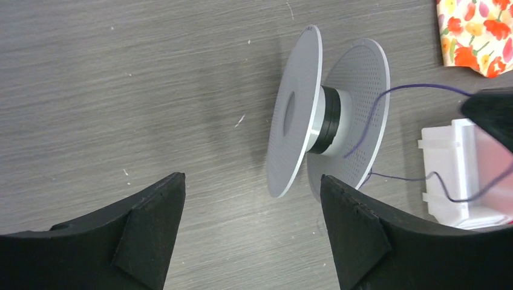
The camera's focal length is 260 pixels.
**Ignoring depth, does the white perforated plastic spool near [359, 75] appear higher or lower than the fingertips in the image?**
Higher

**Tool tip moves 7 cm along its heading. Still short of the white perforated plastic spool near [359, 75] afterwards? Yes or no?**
Yes

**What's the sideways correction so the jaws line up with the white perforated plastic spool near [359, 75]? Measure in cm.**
11.1 cm right

